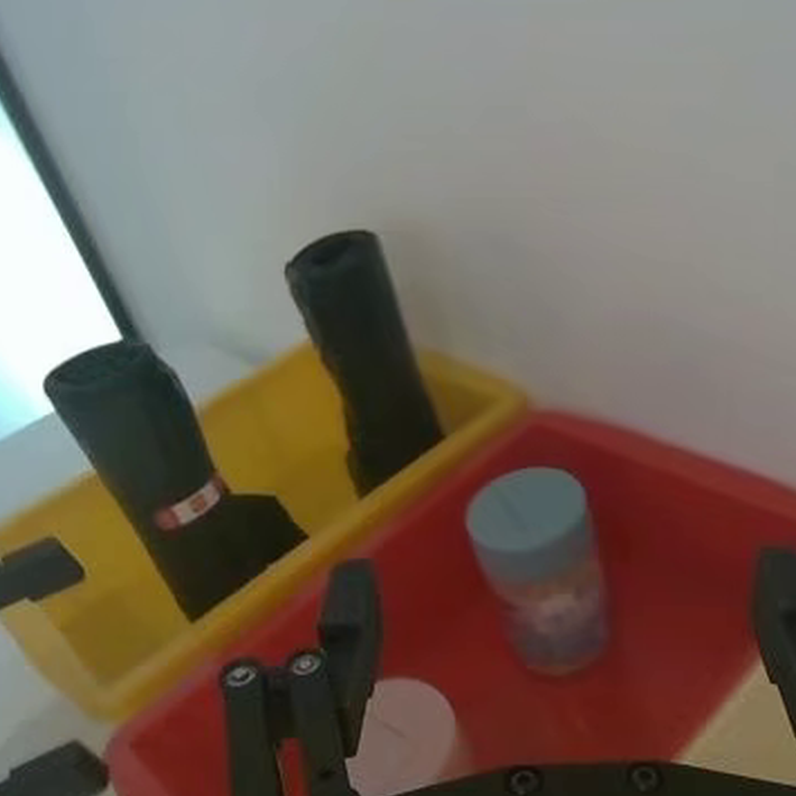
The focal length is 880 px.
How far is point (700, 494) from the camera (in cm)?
36.7
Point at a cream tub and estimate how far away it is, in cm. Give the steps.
Position in the image: (566, 597)
Opposite edges: (515, 472), (574, 672)
Apparent size = √((574 − 515)² + (672 − 472)²) = 209 px
Real size ≈ 9.0 cm
Distance = focal length × real size / apparent size = 880 × 9.0 / 209 = 37.9 cm
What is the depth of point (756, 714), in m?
0.278
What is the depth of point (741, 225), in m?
0.303
